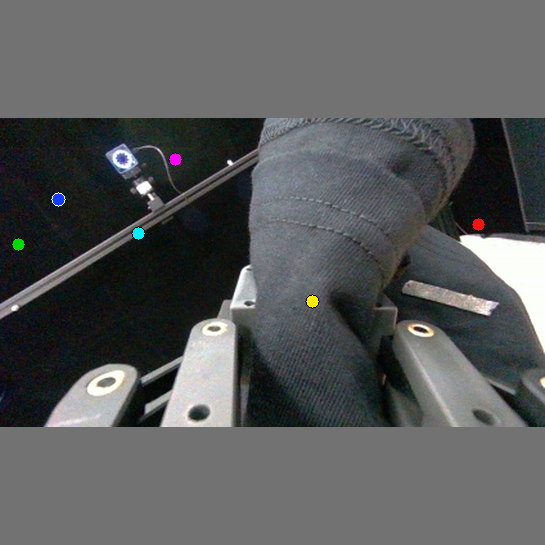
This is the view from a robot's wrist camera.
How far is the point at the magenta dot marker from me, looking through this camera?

About 0.967 m.

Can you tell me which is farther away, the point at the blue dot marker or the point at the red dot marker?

The point at the red dot marker.

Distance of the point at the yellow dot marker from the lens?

About 0.069 m.

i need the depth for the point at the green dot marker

About 0.885 m.

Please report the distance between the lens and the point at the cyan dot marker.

About 0.963 m.

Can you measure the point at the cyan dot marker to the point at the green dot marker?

About 0.359 m.

